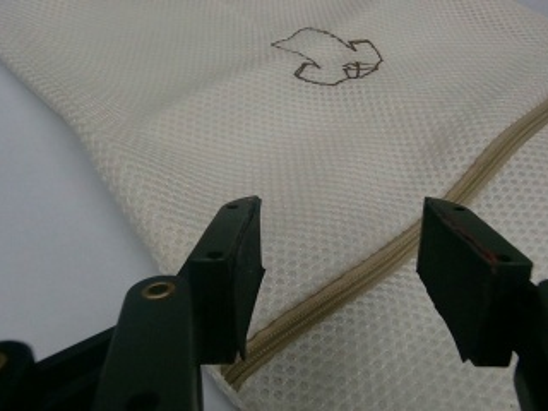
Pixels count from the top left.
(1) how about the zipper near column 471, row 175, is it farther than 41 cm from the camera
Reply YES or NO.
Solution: NO.
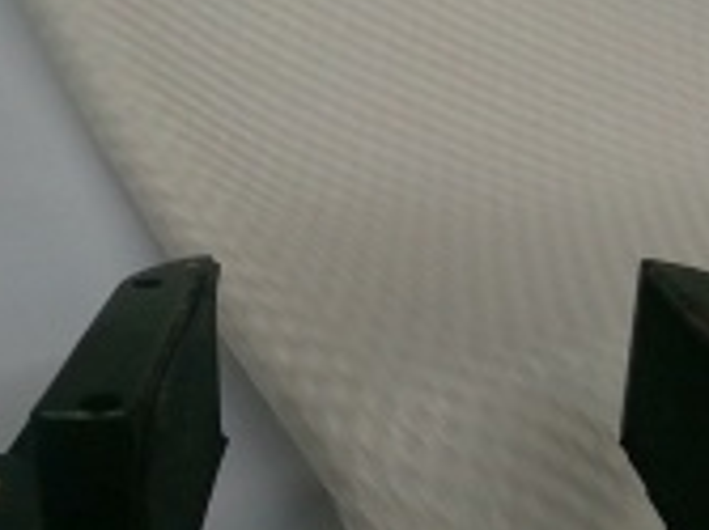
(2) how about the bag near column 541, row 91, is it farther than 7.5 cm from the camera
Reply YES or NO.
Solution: YES.
